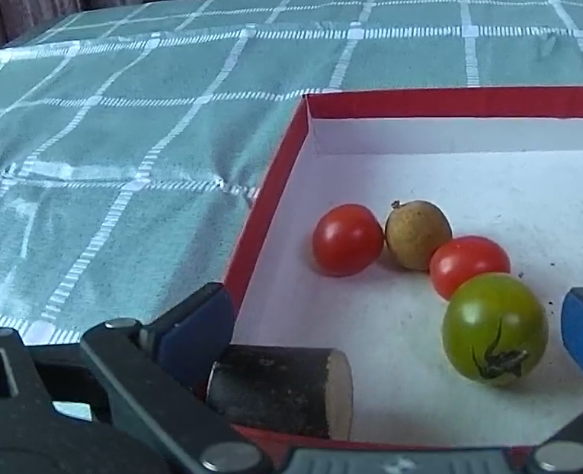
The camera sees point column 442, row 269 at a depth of 0.19 m.
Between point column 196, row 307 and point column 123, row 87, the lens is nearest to point column 196, row 307.
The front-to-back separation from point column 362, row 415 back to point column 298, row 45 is 0.26 m.
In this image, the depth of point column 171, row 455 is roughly 0.07 m.
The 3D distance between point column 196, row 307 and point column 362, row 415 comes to 0.07 m.
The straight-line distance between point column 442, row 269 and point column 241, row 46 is 0.32 m.
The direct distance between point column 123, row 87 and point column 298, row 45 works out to 0.14 m.
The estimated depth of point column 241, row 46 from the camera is 0.45 m.
